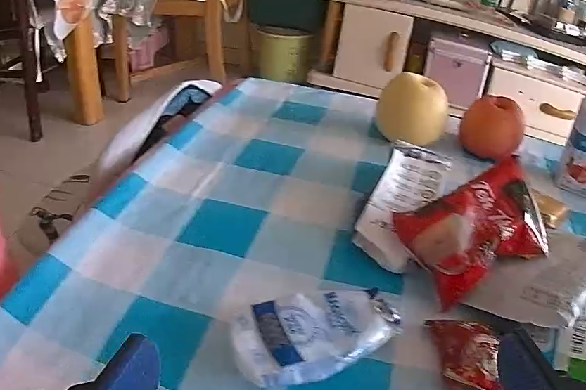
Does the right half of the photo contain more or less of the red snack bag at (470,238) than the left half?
more

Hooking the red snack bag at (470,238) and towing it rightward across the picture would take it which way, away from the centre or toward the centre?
away from the centre

